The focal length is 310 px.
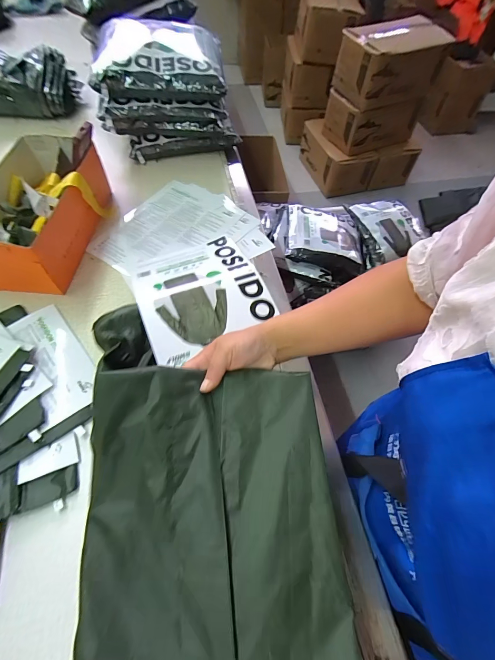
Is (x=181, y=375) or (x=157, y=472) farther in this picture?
(x=181, y=375)

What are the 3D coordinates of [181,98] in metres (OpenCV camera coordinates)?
(-0.143, -0.506, 0.685)

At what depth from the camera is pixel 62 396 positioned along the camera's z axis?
0.469 meters

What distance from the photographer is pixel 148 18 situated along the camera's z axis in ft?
2.441

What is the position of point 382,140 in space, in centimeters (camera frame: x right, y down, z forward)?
(95.8, -134.8, 223.1)

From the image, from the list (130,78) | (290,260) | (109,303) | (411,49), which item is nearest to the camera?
(109,303)

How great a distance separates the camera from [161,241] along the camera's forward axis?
64.9 cm

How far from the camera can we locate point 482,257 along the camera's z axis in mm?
193

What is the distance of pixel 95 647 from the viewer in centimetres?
24.8

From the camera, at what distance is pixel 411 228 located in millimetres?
1162

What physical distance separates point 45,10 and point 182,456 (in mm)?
1775

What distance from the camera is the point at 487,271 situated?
0.193 metres

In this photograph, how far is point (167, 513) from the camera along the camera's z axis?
299 millimetres

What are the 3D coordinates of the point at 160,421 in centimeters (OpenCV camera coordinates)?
(-9.1, 9.6, 32.8)

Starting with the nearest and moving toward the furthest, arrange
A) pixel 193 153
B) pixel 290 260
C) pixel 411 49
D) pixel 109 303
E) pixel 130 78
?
pixel 109 303 < pixel 130 78 < pixel 193 153 < pixel 290 260 < pixel 411 49

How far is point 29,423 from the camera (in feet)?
1.435

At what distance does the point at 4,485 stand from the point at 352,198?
8.226ft

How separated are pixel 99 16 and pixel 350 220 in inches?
36.09

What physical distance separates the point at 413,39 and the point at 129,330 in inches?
96.04

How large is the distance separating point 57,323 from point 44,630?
1.321 feet

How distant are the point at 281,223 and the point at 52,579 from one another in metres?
1.052

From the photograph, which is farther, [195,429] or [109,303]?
[109,303]

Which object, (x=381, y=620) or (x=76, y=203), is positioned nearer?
(x=381, y=620)
